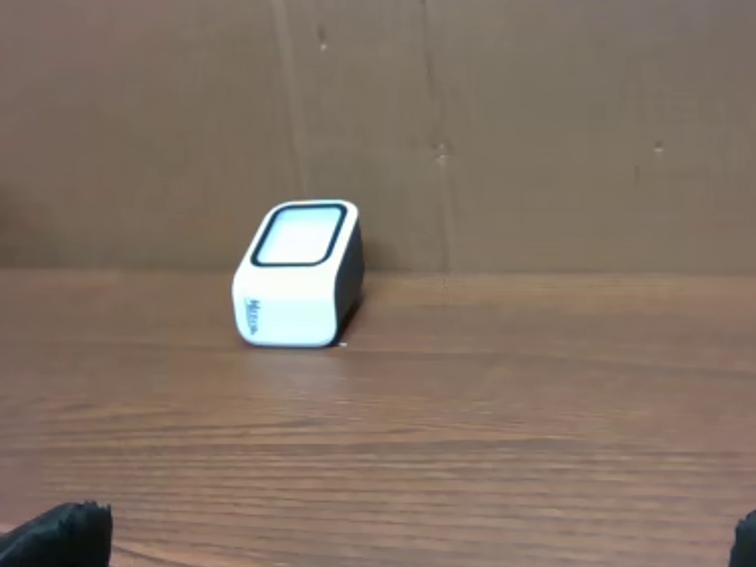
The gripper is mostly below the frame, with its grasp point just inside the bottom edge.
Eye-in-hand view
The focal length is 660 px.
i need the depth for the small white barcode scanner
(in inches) 20.6 inches
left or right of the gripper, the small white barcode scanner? left
